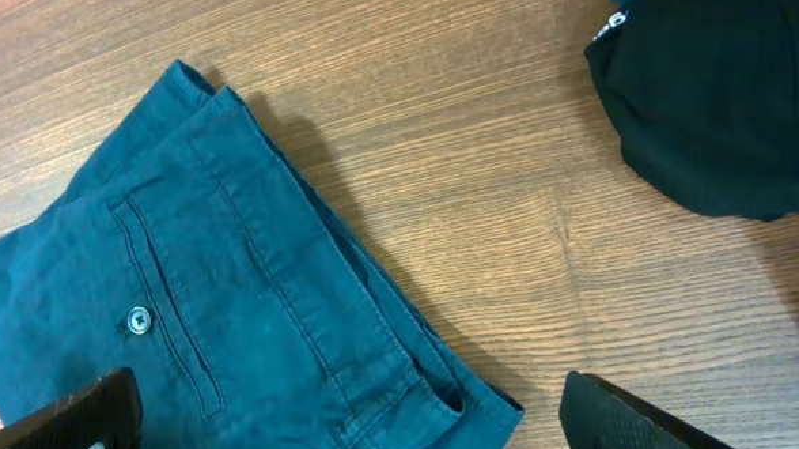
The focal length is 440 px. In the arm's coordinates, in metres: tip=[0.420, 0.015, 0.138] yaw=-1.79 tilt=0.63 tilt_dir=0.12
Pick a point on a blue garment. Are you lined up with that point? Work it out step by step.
Blue garment: at (302, 378)
Where the gripper would land if lowered straight down: (424, 341)
Error right in the picture ≈ -0.063 m
Error up in the picture ≈ -0.021 m
Picture right, in the arm's axes = (cos(yaw), sin(yaw)) = (cos(-1.79), sin(-1.79)) = (-0.217, -0.976)
Picture up, in the arm's axes = (-sin(yaw), cos(yaw)) = (0.976, -0.217)
Move = error right × picture right + error up × picture up = -0.063 × (-0.217, -0.976) + (-0.021) × (0.976, -0.217) = (-0.007, 0.066) m
Goal = tip + move = (0.420, 0.015) + (-0.007, 0.066) = (0.413, 0.081) m
Length of the move = √((-0.007)² + 0.066²) = 0.066 m
Lined up (within 0.02 m)? 0.066 ≥ 0.02, so no
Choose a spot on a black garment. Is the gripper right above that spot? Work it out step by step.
Black garment: at (692, 55)
Where the gripper would land if lowered straight down: (424, 341)
Error right in the picture ≈ 0.125 m
Error up in the picture ≈ 0.130 m
Picture right, in the arm's axes = (cos(yaw), sin(yaw)) = (cos(-1.79), sin(-1.79)) = (-0.217, -0.976)
Picture up, in the arm's axes = (-sin(yaw), cos(yaw)) = (0.976, -0.217)
Move = error right × picture right + error up × picture up = 0.125 × (-0.217, -0.976) + 0.130 × (0.976, -0.217) = (0.100, -0.150) m
Goal = tip + move = (0.420, 0.015) + (0.100, -0.150) = (0.520, -0.135) m
Length of the move = √(0.100² + (-0.150)²) = 0.180 m
Lined up (within 0.02 m)? 0.180 ≥ 0.02, so no
